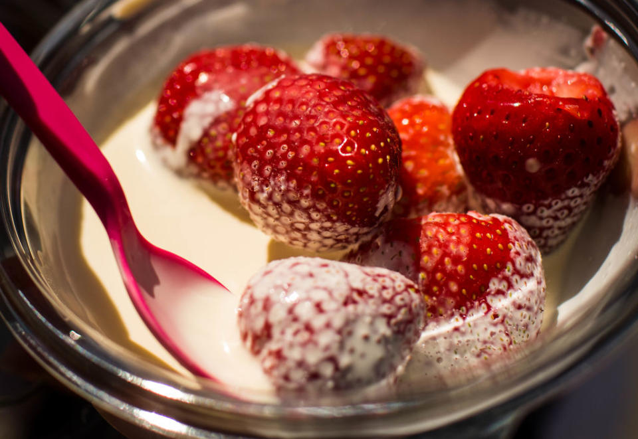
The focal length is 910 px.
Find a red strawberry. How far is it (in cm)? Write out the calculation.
Location: (466, 279)
Opposite edges: (387, 225), (538, 330)
Size in pixels = √((538 − 387)² + (330 − 225)²) = 184 px
Real size ≈ 3.1 cm
Distance = focal length × real size / size in pixels = 910 × 3.1 / 184 = 15.3 cm
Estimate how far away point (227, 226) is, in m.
0.184
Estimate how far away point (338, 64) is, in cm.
19.9
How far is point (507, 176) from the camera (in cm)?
16.2
